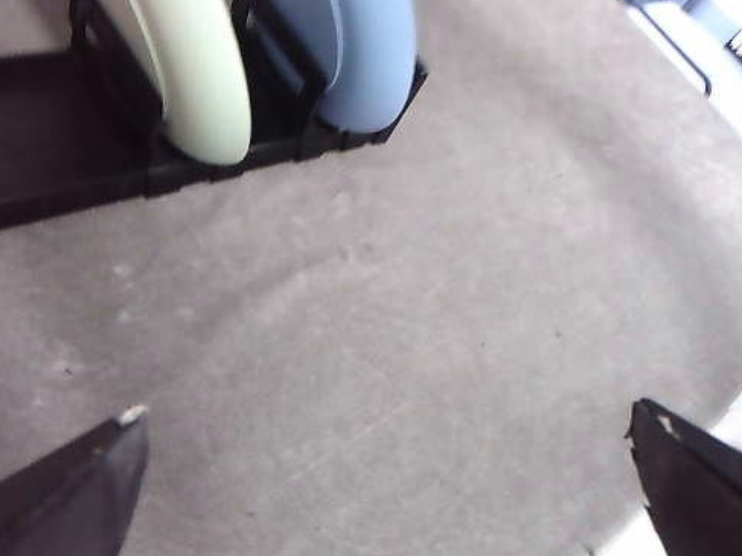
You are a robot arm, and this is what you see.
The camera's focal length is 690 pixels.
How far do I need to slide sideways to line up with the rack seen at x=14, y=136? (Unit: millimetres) left: 227 millimetres
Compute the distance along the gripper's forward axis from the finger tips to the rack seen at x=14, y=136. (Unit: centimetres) about 31.2 centimetres
